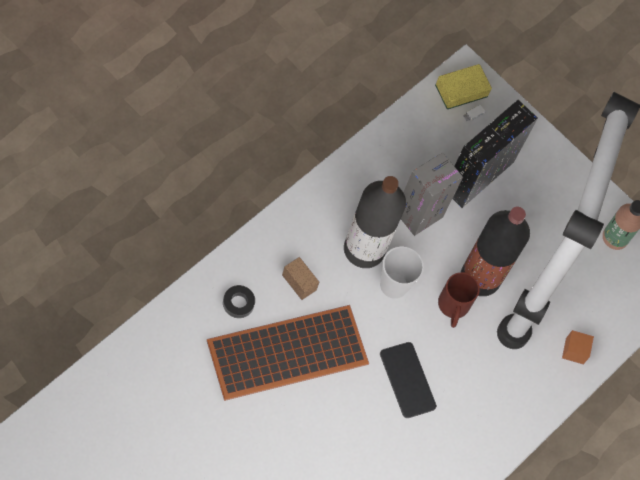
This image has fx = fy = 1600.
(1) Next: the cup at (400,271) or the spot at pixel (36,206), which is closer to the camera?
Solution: I'd say the cup at (400,271).
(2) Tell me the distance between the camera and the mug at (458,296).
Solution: I'd say 10.8 ft.
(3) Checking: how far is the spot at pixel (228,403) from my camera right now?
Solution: I'd say 10.3 ft.
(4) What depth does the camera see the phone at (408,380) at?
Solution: Roughly 10.5 ft.
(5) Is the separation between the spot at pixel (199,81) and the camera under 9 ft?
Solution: no
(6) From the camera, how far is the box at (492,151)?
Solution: Maybe 10.5 ft.
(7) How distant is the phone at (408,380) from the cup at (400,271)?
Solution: 0.8 ft
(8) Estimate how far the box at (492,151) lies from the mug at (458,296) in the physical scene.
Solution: My estimate is 1.0 ft.
